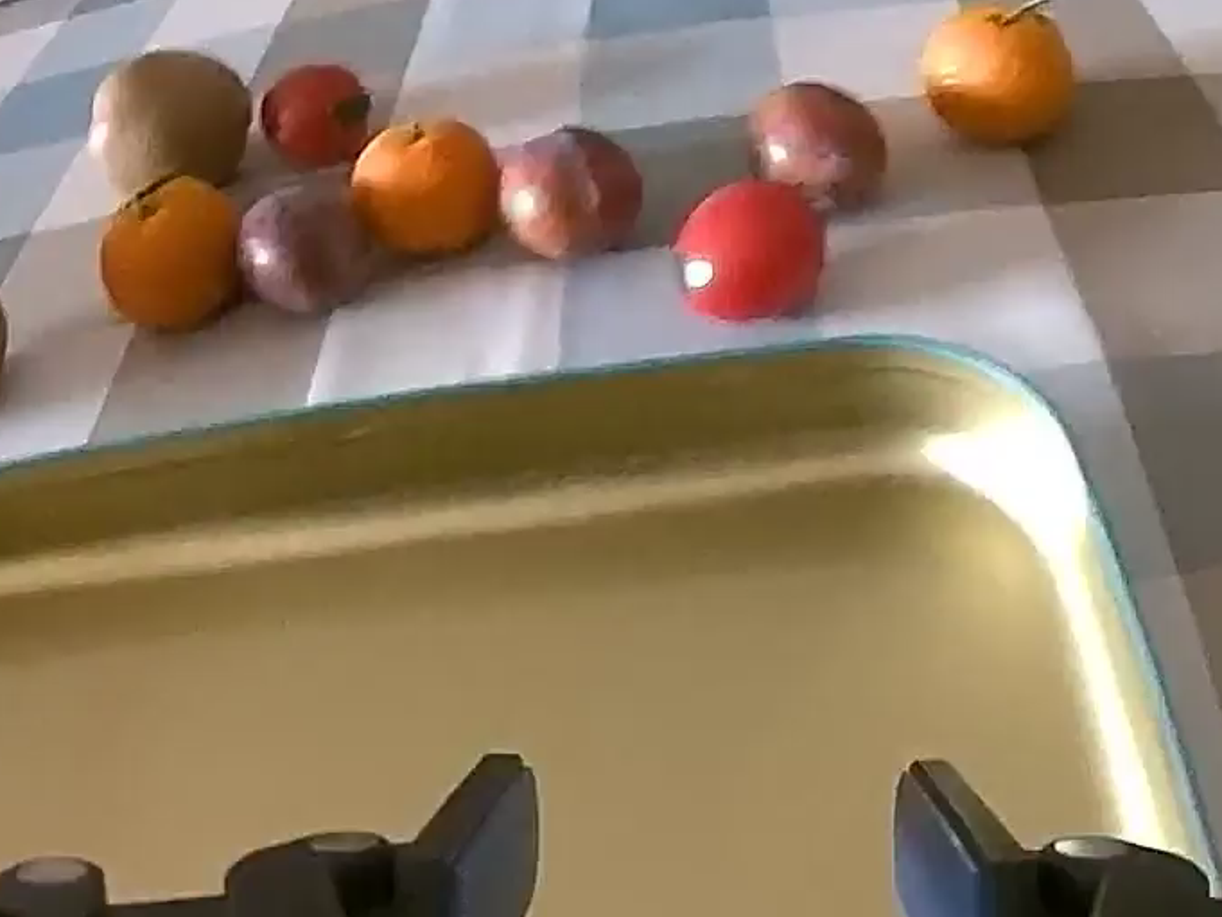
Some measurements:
A hand sweeping in sideways from the left side of the frame would come level with which one first, the orange at (426, 185) or the reddish fruit at (745, 250)? Answer: the orange
If the wrist camera were rolled a half turn about its viewing axis before the shot, which side of the reddish fruit at (745, 250) would the orange at (426, 185) appear on, left or right? Answer: right
